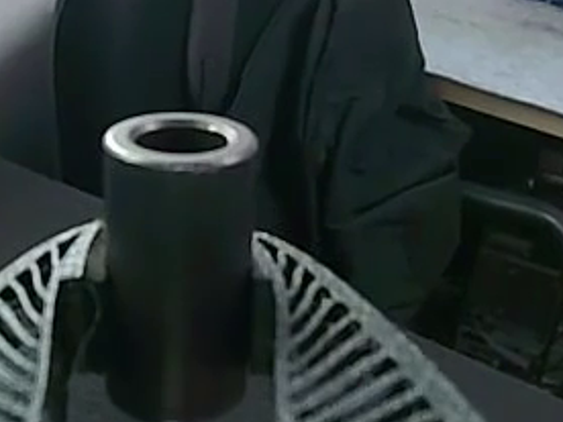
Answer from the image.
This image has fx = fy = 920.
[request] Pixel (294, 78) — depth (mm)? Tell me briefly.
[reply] The distance between the lens and pixel (294, 78) is 876 millimeters.
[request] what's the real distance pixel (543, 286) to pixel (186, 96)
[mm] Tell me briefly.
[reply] The distance of pixel (543, 286) from pixel (186, 96) is about 919 millimeters.
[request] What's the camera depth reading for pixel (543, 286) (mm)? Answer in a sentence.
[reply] From the viewpoint of this photo, pixel (543, 286) is 1539 millimeters away.
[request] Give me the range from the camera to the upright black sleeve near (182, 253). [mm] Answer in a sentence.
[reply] In this image, the depth of the upright black sleeve near (182, 253) is roughly 119 millimeters.
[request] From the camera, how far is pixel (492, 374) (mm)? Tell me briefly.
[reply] Pixel (492, 374) sits 476 millimeters from the camera.
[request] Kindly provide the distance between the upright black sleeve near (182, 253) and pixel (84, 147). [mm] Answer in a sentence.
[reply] The direct distance between the upright black sleeve near (182, 253) and pixel (84, 147) works out to 646 millimeters.
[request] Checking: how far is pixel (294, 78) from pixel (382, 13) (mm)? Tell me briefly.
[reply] distance from pixel (294, 78) to pixel (382, 13) is roughly 117 millimeters
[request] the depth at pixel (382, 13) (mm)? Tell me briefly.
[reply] The range from the camera to pixel (382, 13) is 912 millimeters.
